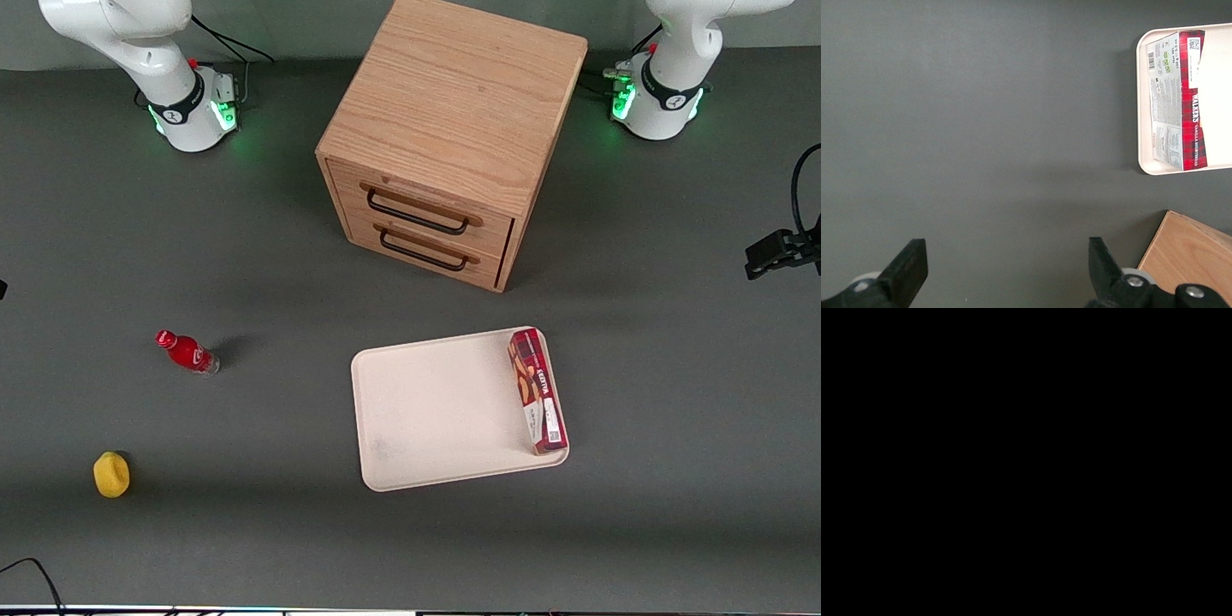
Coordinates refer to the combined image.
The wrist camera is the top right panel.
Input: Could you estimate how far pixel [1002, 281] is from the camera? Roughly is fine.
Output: That's 573 mm.
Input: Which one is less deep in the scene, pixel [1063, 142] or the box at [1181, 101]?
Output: The box at [1181, 101] is closer.
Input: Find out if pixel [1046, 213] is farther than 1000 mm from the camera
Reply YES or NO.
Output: NO
